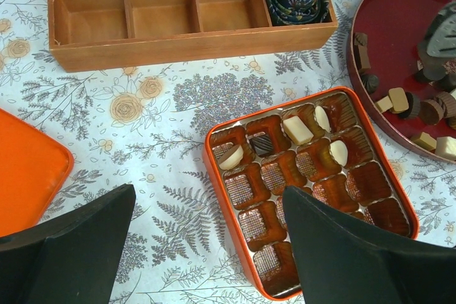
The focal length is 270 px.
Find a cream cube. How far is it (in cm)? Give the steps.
Location: (449, 150)
Opposite edges: (448, 159), (451, 136)
Apparent size = √((451 - 448)² + (159 - 136)²) = 23 px
Real size ≈ 2.9 cm
Depth = focal length · real size / apparent size = 270 · 2.9 / 23 = 34.0 cm
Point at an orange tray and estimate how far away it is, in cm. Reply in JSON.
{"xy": [358, 187], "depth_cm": 33.3}
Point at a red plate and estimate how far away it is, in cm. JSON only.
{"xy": [395, 20], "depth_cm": 40.5}
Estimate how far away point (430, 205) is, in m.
0.346
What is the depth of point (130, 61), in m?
0.341
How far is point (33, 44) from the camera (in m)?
0.347
